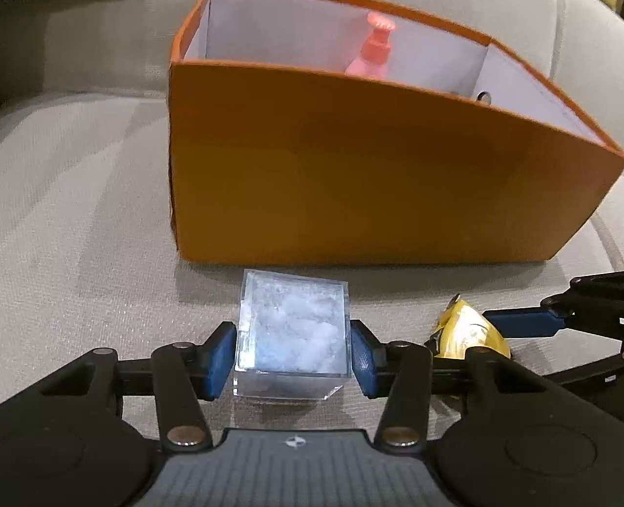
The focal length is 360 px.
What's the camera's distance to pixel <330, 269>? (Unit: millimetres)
229 millimetres
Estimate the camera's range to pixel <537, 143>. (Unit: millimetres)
160 millimetres
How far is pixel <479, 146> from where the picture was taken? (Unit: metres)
0.160 metres
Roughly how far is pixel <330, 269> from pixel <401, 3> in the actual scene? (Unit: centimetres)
28.5 centimetres
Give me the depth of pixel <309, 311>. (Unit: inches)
5.5 inches
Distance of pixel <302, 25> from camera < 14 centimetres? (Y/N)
N
